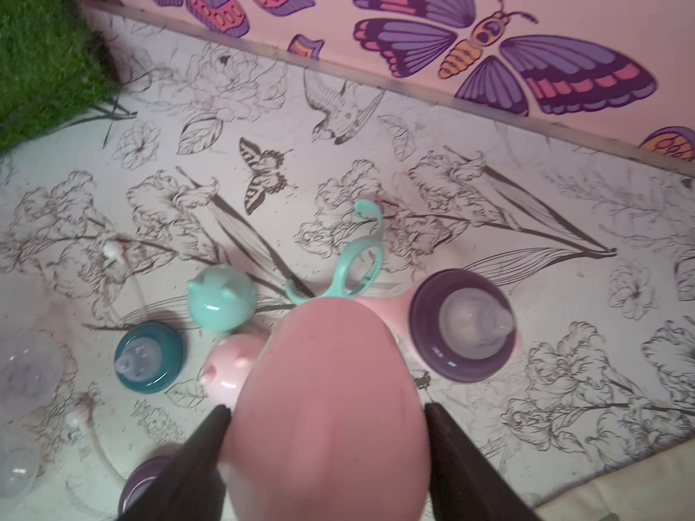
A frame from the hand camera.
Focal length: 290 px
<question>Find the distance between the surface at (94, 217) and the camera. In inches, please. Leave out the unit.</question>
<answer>12.9</answer>
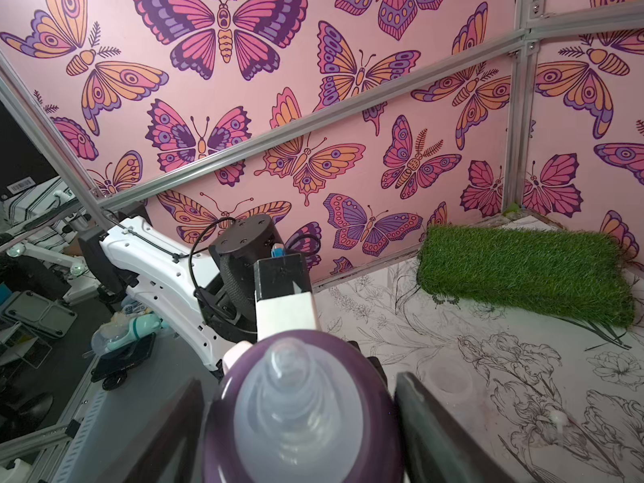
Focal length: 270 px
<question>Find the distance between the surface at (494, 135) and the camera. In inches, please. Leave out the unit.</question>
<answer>28.6</answer>
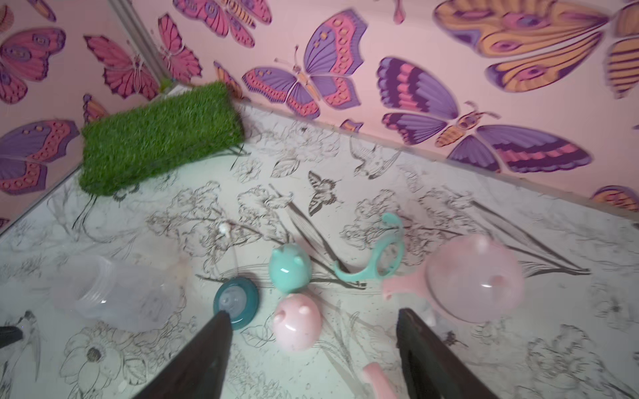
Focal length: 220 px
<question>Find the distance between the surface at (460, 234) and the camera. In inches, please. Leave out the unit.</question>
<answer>14.9</answer>
